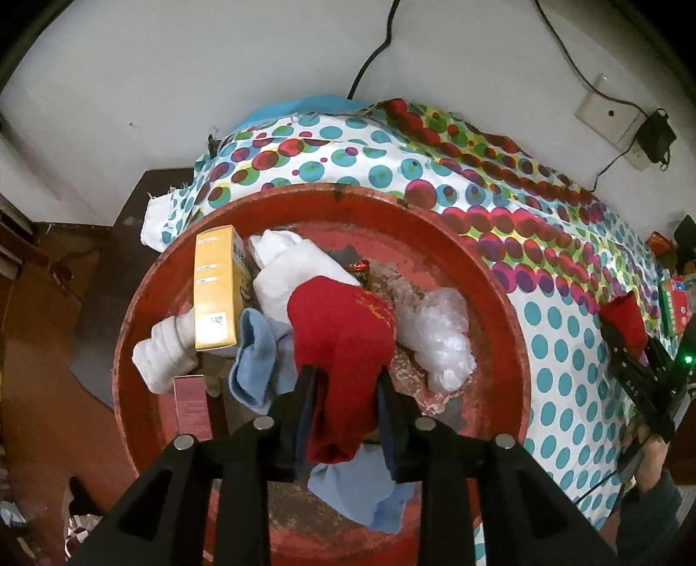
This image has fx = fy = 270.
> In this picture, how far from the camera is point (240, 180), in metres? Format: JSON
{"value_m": 0.226}
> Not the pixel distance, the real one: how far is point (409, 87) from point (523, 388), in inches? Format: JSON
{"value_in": 13.4}
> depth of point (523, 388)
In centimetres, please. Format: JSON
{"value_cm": 15.6}
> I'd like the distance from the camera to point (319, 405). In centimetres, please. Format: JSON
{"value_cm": 11.0}
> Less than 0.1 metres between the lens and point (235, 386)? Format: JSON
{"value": false}
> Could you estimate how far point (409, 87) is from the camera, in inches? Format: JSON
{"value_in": 9.6}
